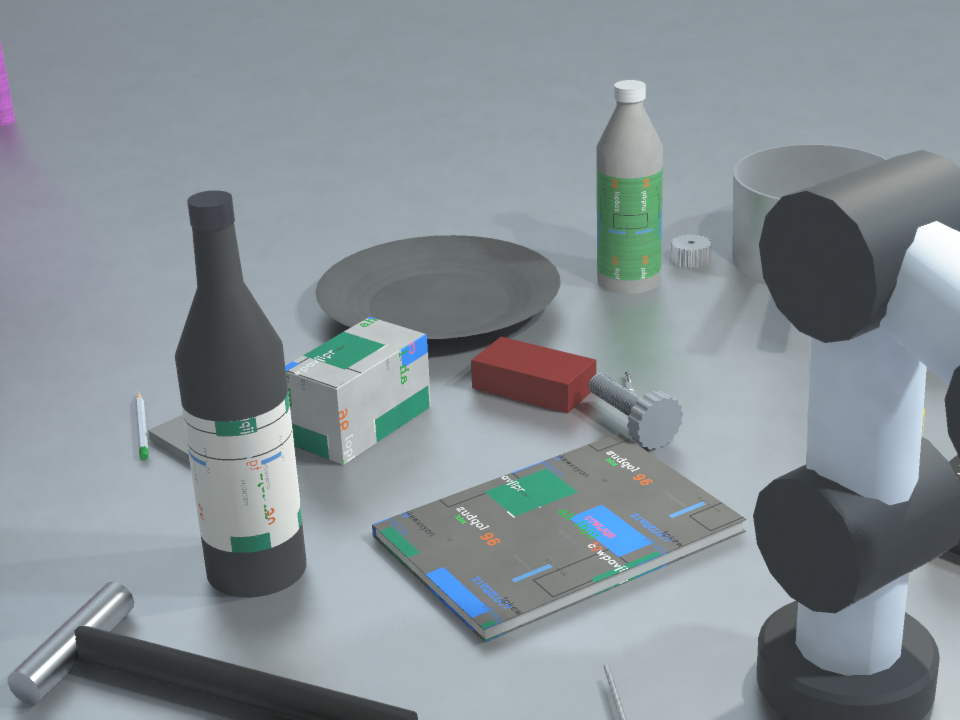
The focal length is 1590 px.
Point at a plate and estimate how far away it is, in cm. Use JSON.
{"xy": [440, 285], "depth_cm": 163.7}
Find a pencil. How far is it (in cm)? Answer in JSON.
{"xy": [141, 428], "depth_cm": 139.1}
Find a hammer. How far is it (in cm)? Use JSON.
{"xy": [178, 669], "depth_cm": 106.9}
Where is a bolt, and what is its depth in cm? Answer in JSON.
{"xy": [642, 414], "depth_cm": 131.4}
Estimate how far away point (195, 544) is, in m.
1.240
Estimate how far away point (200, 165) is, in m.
1.991
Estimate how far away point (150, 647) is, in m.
1.085
